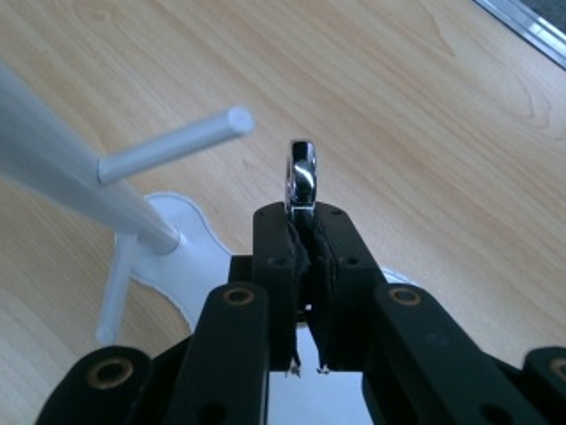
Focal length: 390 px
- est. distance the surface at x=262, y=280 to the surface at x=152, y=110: 0.223 m
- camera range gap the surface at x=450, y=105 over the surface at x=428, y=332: 0.216 m
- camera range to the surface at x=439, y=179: 0.266 m
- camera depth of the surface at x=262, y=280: 0.078 m
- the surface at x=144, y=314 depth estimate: 0.235 m
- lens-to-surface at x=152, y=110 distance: 0.264 m
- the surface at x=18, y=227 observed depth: 0.241 m
